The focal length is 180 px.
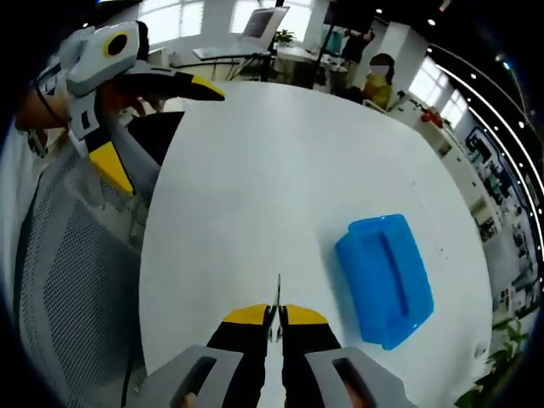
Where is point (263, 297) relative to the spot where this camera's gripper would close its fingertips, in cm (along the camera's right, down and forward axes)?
(-1.6, 3.1, 6.6)

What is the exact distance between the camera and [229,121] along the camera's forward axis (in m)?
0.35

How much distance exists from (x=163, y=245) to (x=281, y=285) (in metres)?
0.16

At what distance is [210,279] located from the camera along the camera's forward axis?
0.19m

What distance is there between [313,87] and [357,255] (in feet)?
8.07

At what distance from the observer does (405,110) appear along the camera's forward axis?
204.0 cm

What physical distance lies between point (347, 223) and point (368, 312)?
14.1 cm

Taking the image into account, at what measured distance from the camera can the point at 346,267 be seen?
0.22 metres

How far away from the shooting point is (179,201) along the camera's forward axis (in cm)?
23.0

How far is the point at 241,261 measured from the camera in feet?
0.68

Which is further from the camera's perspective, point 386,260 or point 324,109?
point 324,109

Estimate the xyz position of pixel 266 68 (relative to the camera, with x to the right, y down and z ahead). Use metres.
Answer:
(-0.036, -0.702, 0.634)

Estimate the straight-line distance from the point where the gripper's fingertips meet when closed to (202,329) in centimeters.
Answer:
10.9

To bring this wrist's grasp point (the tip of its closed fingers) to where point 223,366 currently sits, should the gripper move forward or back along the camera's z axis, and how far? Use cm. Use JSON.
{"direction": "back", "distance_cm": 8.2}

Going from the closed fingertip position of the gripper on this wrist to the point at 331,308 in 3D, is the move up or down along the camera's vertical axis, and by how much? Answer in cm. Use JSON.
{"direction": "down", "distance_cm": 5.5}

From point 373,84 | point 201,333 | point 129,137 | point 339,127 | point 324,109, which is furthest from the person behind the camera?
point 373,84

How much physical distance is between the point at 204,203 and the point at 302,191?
149mm

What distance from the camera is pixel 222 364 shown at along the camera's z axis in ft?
0.14

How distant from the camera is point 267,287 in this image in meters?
0.20

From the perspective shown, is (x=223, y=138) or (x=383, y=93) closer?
(x=223, y=138)

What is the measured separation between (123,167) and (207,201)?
0.15 meters

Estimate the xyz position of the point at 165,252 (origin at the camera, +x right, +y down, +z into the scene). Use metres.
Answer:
(-0.136, 0.045, 0.192)

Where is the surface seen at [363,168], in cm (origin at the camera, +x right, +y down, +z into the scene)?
(19.6, -10.5, 35.0)

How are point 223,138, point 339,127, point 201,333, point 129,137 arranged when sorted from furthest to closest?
1. point 339,127
2. point 223,138
3. point 129,137
4. point 201,333

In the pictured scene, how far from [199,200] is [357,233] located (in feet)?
0.74

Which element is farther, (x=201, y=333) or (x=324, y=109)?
(x=324, y=109)

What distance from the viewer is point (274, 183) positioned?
27.8 cm
